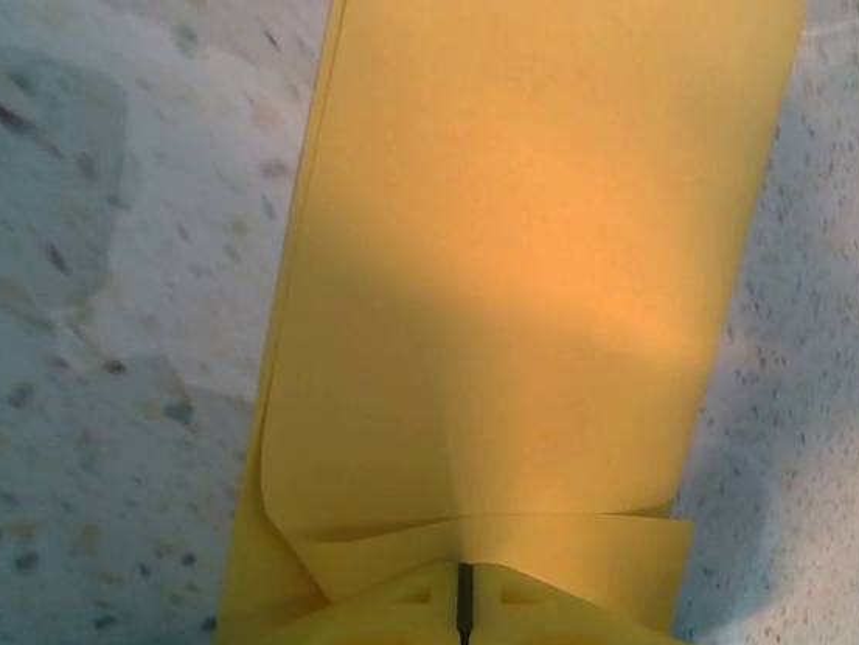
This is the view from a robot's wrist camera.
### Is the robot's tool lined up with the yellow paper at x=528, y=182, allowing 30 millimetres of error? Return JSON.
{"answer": false}

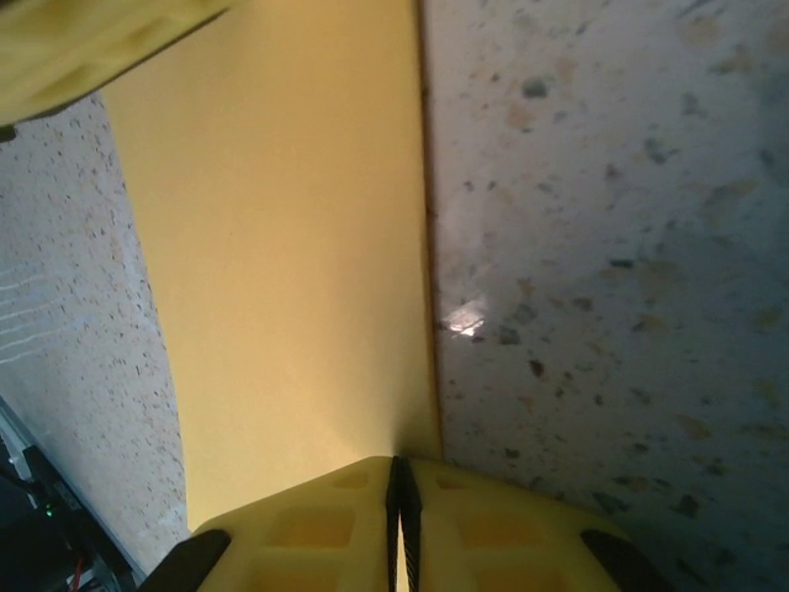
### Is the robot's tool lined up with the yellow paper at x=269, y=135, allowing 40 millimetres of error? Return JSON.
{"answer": false}

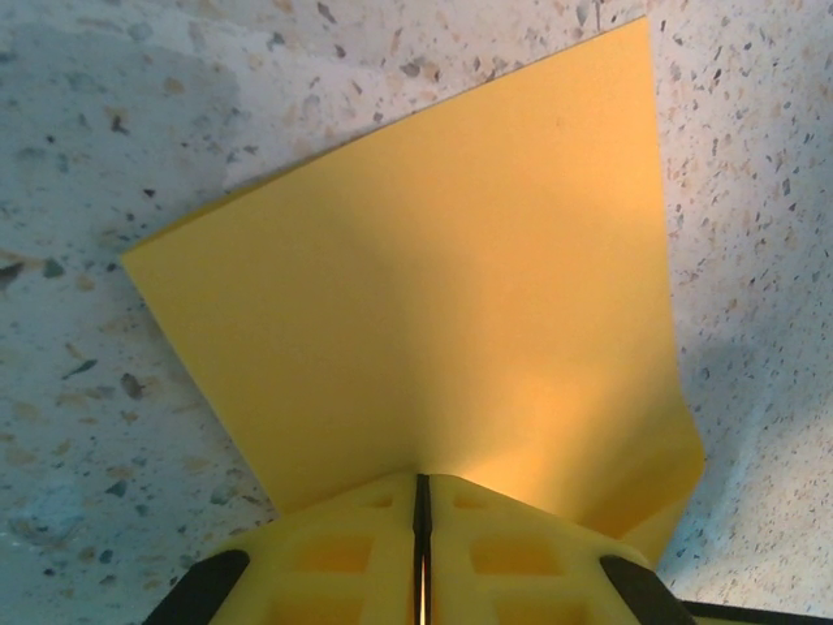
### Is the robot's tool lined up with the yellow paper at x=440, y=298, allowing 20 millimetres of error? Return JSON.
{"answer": false}

